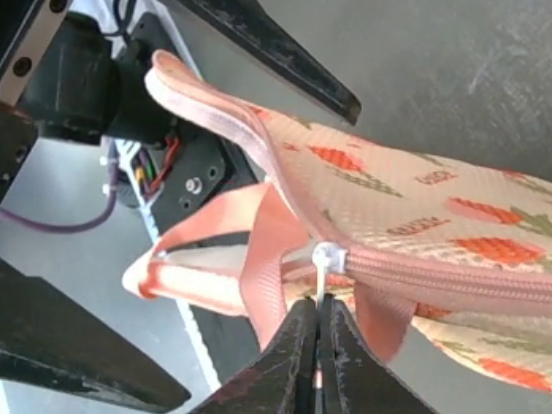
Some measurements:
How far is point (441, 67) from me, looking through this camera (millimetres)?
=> That's 367 millimetres.
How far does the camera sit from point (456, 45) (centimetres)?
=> Somewhere near 36.1 centimetres.
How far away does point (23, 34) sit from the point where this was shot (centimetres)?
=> Point (23, 34) sits about 17.1 centimetres away.
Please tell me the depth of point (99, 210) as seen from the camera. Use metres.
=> Close to 0.638 metres.
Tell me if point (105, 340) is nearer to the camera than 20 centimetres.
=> yep
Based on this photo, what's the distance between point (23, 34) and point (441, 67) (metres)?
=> About 0.259 metres apart.
